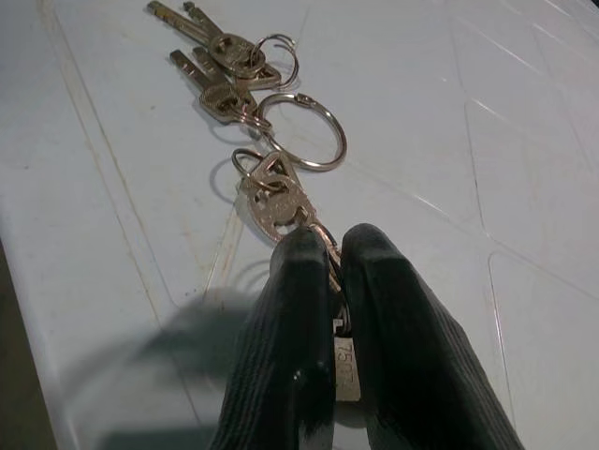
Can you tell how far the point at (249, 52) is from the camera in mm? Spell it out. one hundred fifty-nine millimetres
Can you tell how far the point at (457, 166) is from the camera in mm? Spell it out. one hundred eighty-four millimetres
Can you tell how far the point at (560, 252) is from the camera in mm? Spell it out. one hundred eighty-two millimetres
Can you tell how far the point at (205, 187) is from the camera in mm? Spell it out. one hundred twenty-one millimetres
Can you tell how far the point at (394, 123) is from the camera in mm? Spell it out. one hundred eighty millimetres
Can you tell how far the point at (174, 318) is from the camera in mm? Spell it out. ninety-nine millimetres
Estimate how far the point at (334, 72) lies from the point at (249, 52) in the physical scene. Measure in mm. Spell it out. forty-three millimetres
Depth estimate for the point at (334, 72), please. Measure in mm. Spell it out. one hundred eighty millimetres
